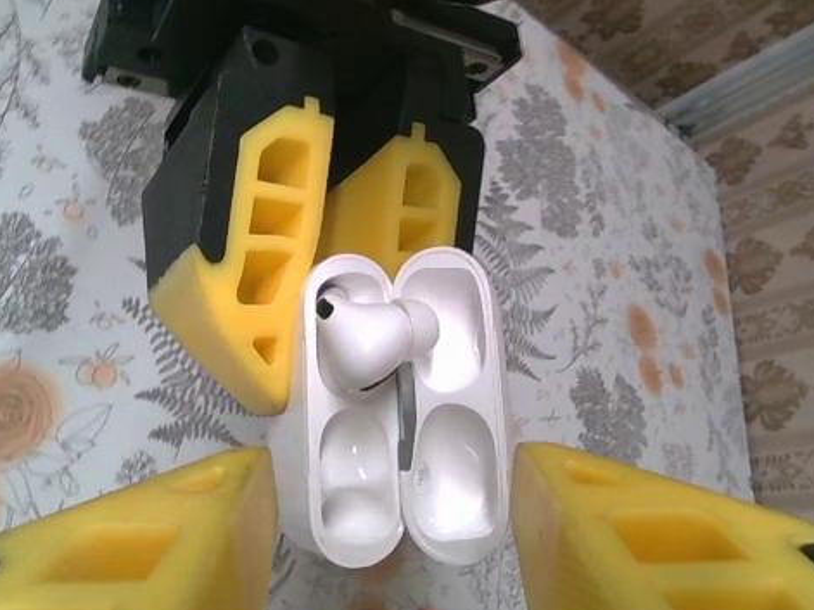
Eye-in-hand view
Please report the distance between the lens and the case seen at 424,507. Measure in cm. Roughly is fine.
=> 12 centimetres.
Could you tell me the side and height adjustment to line the gripper up with the case seen at 424,507, in cm? Roughly is fine.
=> Right by 1 centimetre / down by 3 centimetres.
fingers -> the earbud seen at 375,334: lateral, vertical, depth, in cm? Roughly is fine.
=> Left by 0 centimetres / up by 0 centimetres / forward by 3 centimetres.
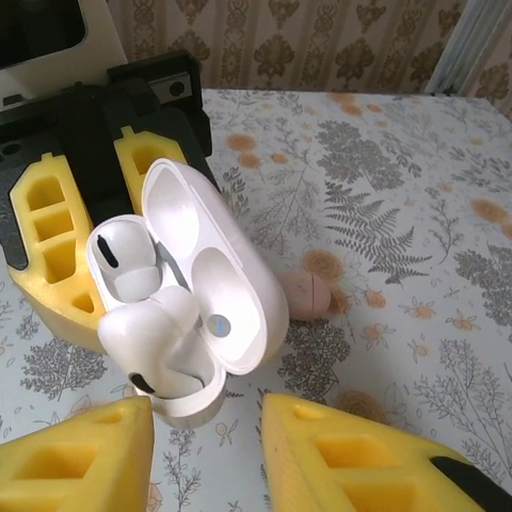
Please report the distance between the lens and the case seen at 233,308. Measure in cm. Roughly is fine.
=> 9 centimetres.
Could you tell me the side and height adjustment to line the gripper up with the raised earbud seen at 154,341, in cm? Roughly is fine.
=> Left by 1 centimetre / up by 2 centimetres.
